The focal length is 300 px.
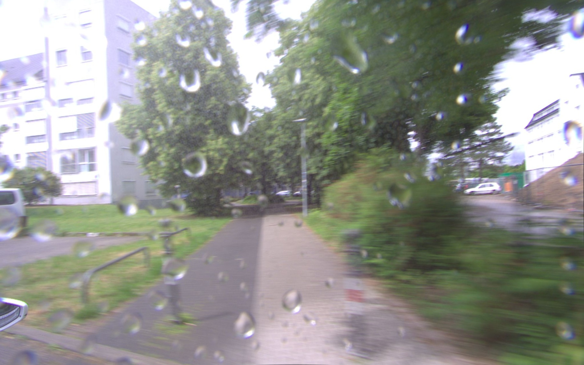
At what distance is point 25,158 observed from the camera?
30.3 metres

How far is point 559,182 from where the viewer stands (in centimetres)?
1909

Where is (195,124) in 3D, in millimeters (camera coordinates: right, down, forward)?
(-5141, -3228, 15789)

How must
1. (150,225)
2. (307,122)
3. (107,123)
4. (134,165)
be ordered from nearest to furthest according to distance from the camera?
(150,225) → (307,122) → (107,123) → (134,165)

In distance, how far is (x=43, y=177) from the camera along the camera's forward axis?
79.4ft

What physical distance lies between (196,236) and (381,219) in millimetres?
5596

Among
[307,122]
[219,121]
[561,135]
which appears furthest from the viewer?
[561,135]

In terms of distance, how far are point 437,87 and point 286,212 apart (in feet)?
53.9

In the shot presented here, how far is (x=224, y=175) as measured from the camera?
52.9 ft

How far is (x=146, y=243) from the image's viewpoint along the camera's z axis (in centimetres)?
736

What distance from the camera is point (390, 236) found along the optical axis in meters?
4.67

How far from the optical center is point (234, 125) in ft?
59.6

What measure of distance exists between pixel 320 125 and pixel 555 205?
40.9 ft

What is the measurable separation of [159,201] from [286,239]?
28.1 metres

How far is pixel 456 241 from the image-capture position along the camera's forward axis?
4.17 meters

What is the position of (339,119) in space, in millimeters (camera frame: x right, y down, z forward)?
(1774, -2448, 11171)

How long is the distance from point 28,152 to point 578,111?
82.9 m

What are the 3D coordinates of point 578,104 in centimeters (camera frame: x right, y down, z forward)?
(5134, -1439, 5358)

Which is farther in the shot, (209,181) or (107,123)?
(107,123)

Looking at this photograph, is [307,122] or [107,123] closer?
[307,122]

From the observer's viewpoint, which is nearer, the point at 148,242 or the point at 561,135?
the point at 148,242

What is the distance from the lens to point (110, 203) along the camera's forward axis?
86.3ft

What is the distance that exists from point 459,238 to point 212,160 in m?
13.4
